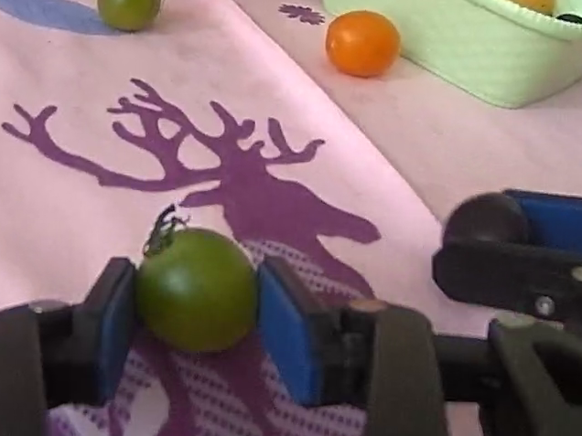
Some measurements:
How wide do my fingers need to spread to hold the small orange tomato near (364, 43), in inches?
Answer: about 1.4 inches
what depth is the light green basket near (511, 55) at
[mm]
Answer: about 291 millimeters
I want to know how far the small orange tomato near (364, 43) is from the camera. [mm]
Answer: about 298 millimeters
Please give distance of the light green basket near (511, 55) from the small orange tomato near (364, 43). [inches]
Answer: about 2.8 inches
